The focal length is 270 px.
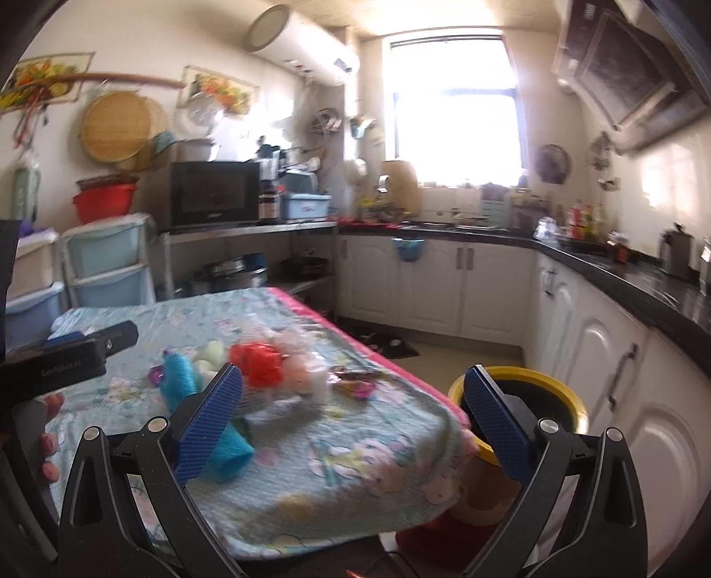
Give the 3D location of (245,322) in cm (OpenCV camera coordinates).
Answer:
(-25.8, 7.4, 61.9)

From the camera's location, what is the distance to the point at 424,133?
1.978 meters

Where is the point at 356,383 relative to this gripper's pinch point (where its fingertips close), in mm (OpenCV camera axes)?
(4, 92, 238)

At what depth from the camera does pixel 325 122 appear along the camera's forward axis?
178.5cm

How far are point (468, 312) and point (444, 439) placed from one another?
1.375 m

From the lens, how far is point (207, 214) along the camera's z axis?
3.026ft

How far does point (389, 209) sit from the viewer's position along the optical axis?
2.029 metres

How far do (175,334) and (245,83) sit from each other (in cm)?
167.3

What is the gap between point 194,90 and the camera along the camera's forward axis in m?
1.010

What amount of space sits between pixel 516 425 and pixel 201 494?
0.901ft

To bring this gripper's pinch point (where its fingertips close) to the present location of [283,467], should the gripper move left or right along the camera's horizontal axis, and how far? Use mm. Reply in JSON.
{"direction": "left", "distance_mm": 74}

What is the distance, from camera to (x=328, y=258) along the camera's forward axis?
1890 mm

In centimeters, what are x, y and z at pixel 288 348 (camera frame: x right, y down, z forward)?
(-7.7, 6.7, 31.3)

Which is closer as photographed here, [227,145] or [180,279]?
[180,279]

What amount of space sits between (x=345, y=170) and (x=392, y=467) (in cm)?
206.2

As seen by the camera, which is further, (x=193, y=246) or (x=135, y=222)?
(x=193, y=246)

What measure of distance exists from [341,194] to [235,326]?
167.0 centimetres

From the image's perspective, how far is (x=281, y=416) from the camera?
31.9 centimetres

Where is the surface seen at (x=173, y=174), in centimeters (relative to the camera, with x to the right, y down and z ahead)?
(-67.3, -43.8, 79.0)

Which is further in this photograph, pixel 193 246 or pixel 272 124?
pixel 272 124

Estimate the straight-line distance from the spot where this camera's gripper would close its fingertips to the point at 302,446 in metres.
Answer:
0.206

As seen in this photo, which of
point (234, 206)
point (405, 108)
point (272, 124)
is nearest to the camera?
point (234, 206)

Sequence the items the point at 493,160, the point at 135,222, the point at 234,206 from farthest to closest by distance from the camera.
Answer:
1. the point at 493,160
2. the point at 234,206
3. the point at 135,222

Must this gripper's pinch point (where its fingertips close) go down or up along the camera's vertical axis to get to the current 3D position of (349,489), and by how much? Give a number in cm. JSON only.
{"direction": "down", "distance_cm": 15.6}

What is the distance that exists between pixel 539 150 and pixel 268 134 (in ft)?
6.486

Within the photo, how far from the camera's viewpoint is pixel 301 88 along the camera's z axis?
1666 mm

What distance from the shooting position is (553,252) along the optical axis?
812 millimetres
